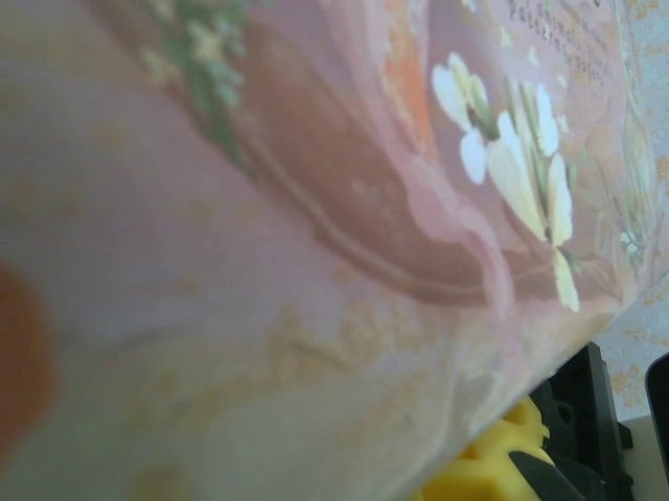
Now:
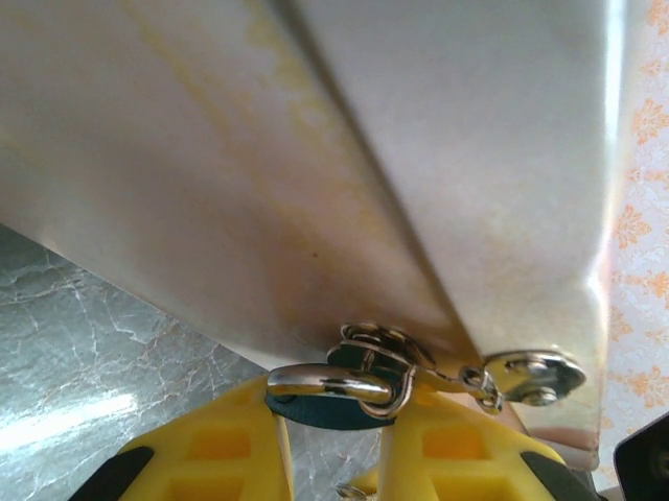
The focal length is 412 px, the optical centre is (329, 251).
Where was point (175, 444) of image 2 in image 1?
on the gripper
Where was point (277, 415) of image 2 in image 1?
on the gripper
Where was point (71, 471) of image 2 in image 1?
out of view
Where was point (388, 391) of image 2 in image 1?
moved
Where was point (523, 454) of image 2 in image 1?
on the gripper
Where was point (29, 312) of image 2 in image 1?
out of view
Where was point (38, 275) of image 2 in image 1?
out of view
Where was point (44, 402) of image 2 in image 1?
out of view
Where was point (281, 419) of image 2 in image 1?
on the gripper
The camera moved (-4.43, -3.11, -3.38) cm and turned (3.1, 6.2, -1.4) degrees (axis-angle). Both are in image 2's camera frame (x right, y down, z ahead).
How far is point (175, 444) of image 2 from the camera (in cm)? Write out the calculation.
In image 1: it moves with the camera, so can't triangulate
Depth ~ 6.5 cm
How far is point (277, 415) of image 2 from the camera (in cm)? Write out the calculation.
In image 1: it moves with the camera, so can't triangulate
Depth ~ 7.5 cm
